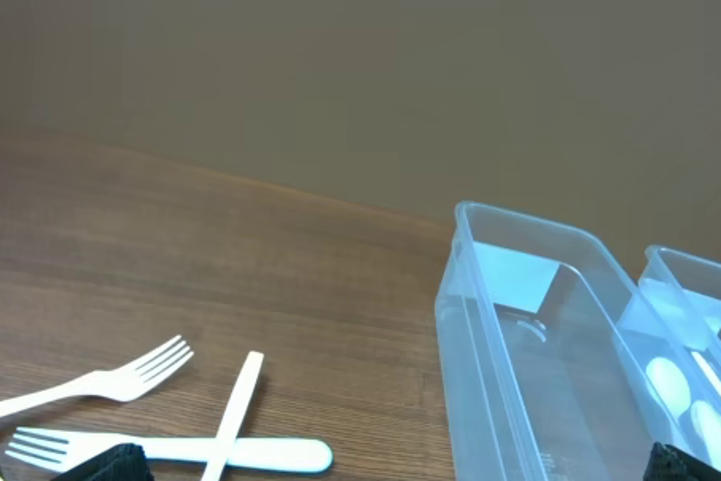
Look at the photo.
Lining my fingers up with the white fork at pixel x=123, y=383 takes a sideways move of 0.162 m to the left.
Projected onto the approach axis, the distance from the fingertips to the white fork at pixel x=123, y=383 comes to 0.175 m.
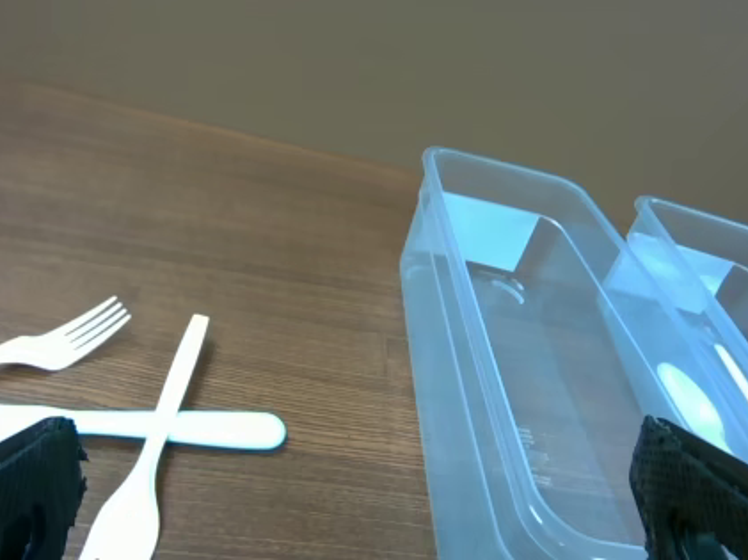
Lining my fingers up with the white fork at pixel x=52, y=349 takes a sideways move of 0.162 m to the left.
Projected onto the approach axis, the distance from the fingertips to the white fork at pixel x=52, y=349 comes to 0.175 m.
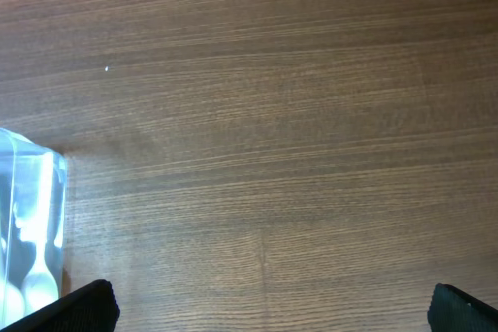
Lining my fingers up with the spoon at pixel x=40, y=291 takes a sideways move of 0.210 m to the left.
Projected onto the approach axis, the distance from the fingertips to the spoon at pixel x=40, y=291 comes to 0.148 m.
